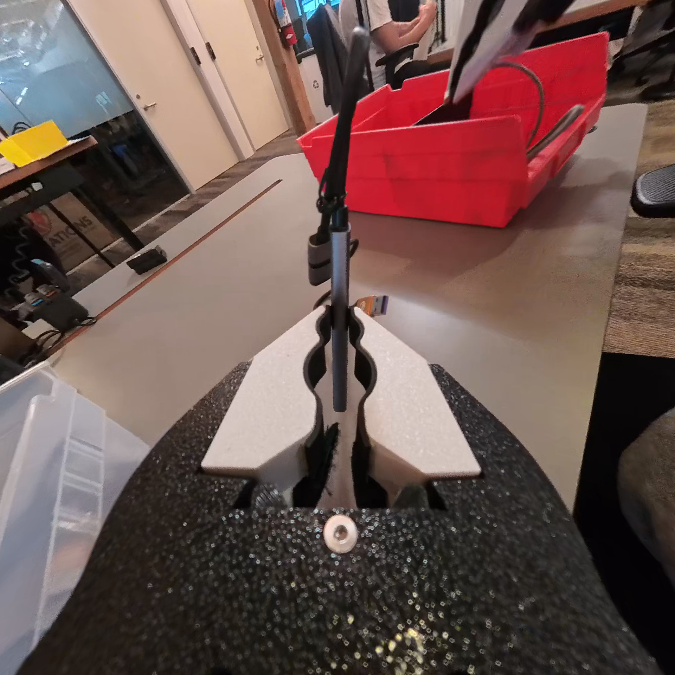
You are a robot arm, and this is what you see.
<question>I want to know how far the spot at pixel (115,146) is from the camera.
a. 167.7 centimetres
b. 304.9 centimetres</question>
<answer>b.</answer>
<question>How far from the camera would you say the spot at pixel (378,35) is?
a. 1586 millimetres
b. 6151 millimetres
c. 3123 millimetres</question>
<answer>a.</answer>
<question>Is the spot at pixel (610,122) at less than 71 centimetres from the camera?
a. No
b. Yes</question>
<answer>b.</answer>
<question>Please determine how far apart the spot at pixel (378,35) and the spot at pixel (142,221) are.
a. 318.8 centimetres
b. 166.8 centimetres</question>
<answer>a.</answer>
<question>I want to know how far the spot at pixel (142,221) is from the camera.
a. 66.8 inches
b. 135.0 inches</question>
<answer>b.</answer>
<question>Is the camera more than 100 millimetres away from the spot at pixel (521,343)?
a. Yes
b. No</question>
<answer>a.</answer>
